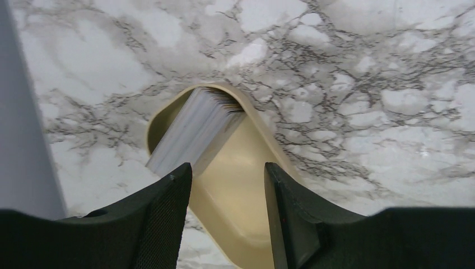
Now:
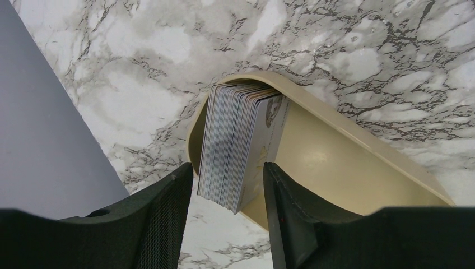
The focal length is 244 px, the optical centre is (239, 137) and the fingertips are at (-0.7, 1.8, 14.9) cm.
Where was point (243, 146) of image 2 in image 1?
[202, 141]
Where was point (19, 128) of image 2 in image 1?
out of view
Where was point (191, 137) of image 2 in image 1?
[156, 116]
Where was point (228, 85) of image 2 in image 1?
[209, 90]
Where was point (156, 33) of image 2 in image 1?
[151, 11]
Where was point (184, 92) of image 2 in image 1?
[156, 73]
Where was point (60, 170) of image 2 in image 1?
out of view
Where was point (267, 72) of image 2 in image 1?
[237, 90]
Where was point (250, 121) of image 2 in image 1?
[216, 124]
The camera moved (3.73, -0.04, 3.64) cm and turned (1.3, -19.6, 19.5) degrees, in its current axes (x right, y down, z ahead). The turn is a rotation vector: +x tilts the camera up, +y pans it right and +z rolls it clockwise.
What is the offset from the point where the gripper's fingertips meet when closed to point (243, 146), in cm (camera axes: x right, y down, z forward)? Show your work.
Match in image 1: (202, 141)
Lens distortion: small
Without the rotation = (202, 141) rotated by (-1.3, 19.6, -19.5) degrees = (289, 144)
Shift in x = 289 - 243 = 46 px
Pixels from centre = 289 - 239 = 50 px
Depth = (focal length × move right - pixels from centre × move ahead) / shift = (244 × 3.73 - 50 × 3.64) / 46 = (910.12 - 182) / 46 = 728.12 / 46 = 15.8 cm
Right of the camera = (x - centre x) × depth / focal length = (243 - 239) × 15.8 / 244 = 0.3 cm
Down from the camera = (y - centre y) × depth / focal length = (146 - 137) × 15.8 / 244 = 0.6 cm
From the fingertips = (right, down, depth) - fingertips = (0.3, 0.6, 15.8) - (-0.7, 1.8, 14.9) = (1.0, -1.2, 0.9) cm
Between the fingers? no
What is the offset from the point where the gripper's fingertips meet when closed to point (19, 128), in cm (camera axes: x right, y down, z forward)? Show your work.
Match in image 1: out of view, so can't triangulate
Estimated depth ≈ 26.9 cm
Right of the camera ≈ -24.7 cm
Down from the camera ≈ -1.0 cm
From the fingertips = (right, down, depth) - fingertips = (-24.7, -1.0, 26.9) - (-0.7, 1.8, 14.9) = (-24.0, -2.8, 12.0) cm
Between the fingers? no
